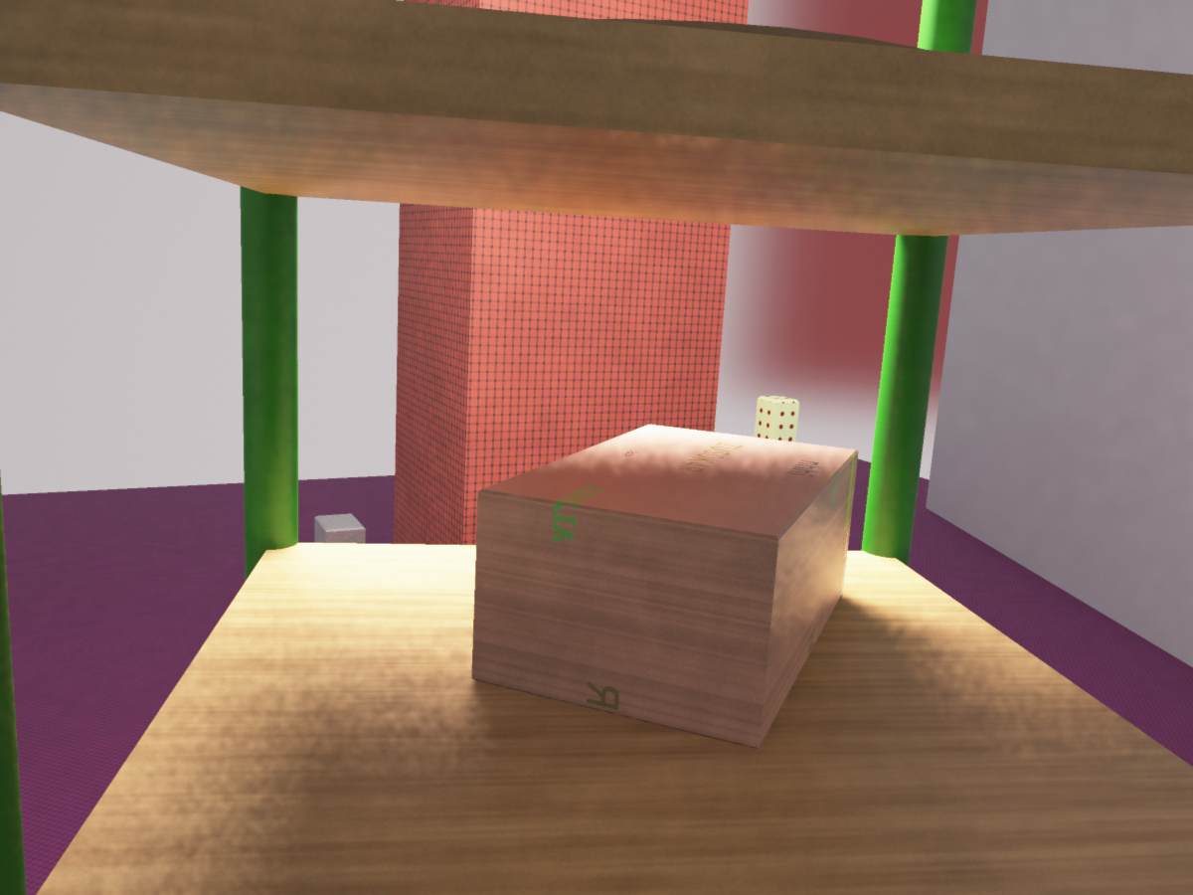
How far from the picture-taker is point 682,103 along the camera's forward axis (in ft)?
0.447

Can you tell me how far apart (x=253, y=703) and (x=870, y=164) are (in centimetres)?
20.2

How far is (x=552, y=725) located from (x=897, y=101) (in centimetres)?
17.5

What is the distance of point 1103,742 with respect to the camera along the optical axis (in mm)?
260

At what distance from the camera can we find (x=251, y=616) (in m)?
0.314

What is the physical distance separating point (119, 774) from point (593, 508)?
126 mm

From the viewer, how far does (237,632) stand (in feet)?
0.984

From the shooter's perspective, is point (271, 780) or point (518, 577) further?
point (518, 577)

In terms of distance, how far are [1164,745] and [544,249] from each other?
6.654 ft

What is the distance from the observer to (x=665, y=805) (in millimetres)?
217

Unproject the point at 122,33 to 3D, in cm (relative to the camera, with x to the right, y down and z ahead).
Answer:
(-6.2, -5.4, 12.5)

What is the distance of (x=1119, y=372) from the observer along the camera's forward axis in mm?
3244

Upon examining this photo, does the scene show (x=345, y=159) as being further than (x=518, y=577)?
No

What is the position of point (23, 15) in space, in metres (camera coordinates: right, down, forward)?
(-0.073, -0.055, 0.123)

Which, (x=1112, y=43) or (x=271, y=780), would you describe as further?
(x=1112, y=43)

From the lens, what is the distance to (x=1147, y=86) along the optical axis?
0.145 meters

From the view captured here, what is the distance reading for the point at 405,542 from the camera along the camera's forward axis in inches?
65.91

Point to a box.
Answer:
[664,576]
